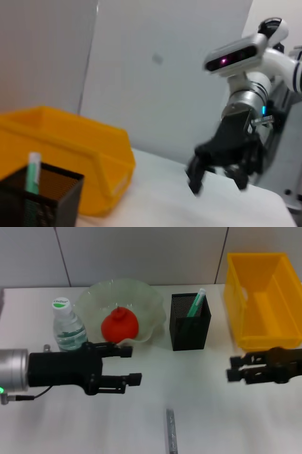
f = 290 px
For the log: distance between the trash can at pixel (70, 151) and the art knife at pixel (33, 172)?
(1) 9.2 cm
(2) 16.6 cm
(1) 9.2 cm

depth of the point at (277, 179) relative to the art knife at pixel (33, 172), how much more
(1) 162.9 cm
(2) 274.0 cm
(1) 162.9 cm

Find the distance between the trash can at pixel (70, 151) and the camera.
(1) 26.6 cm
(2) 44.6 cm
(2) 44.6 cm

i need the depth for the point at (28, 11)
(1) 25.7 cm
(2) 53.3 cm
(3) 110.7 cm
(2) 53.3 cm

What is the depth value of the point at (17, 85)?
(1) 56.2 cm
(2) 108.4 cm
(3) 403.0 cm
(4) 209.0 cm
(1) 56.2 cm

What's the distance from my viewpoint to the point at (266, 172)?
(1) 198.9 cm
(2) 372.6 cm
(3) 56.7 cm
(4) 106.2 cm
(1) 198.9 cm

Is the point at (182, 190) further back in the scene than the point at (14, 216)?
(1) Yes
(2) No
(1) Yes

From where this photo was taken, how far away is the point at (114, 176)?
(1) 56.5 cm
(2) 113.8 cm
(3) 229.3 cm
(4) 462.0 cm
(1) 56.5 cm

